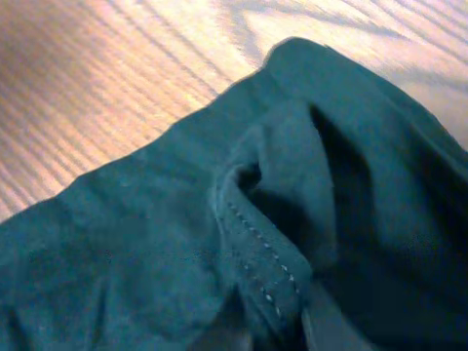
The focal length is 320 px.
Question: Where does the dark garment seen at (x=133, y=263) sit laterally compared with the fingertips? Tell me briefly.
Answer: 6.3 cm left, more or less.

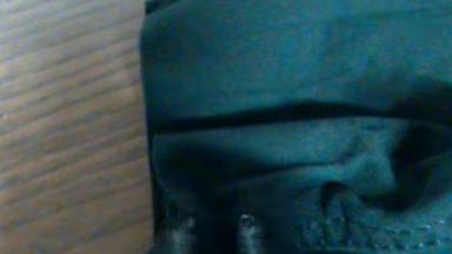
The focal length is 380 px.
Question: Where does the dark fabric seen at (x=371, y=64) sit laterally compared with the fingertips? Tell me briefly.
Answer: 5.3 cm right, more or less.

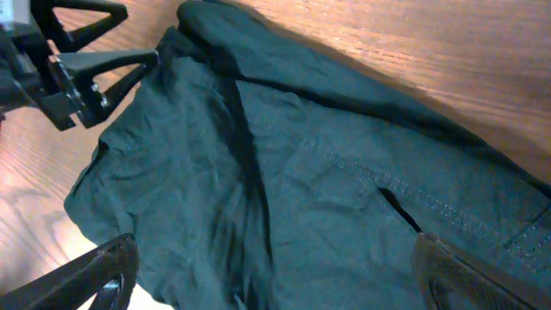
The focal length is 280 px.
Question: Where does the dark cloth seen at (x=311, y=189) sit laterally compared with the fingertips? Tell me briefly.
Answer: 3.4 cm right, more or less.

